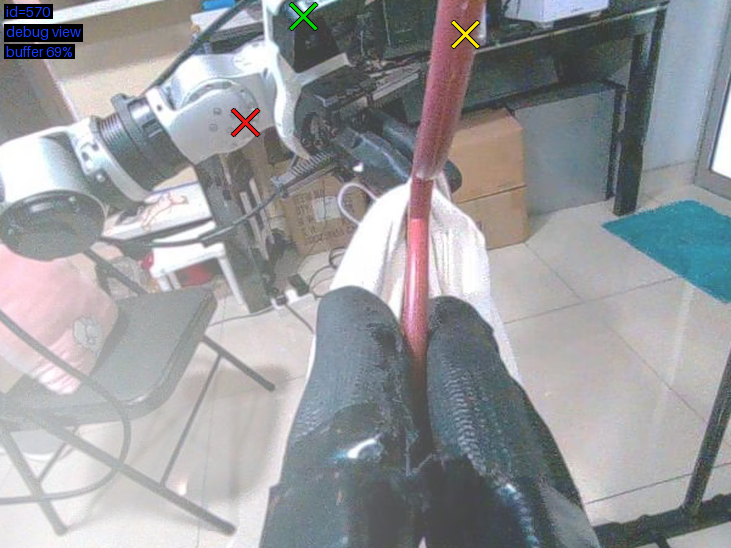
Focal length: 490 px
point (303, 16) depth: 250 millimetres
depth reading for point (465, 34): 71 millimetres
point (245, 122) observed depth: 334 millimetres
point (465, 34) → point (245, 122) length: 289 millimetres
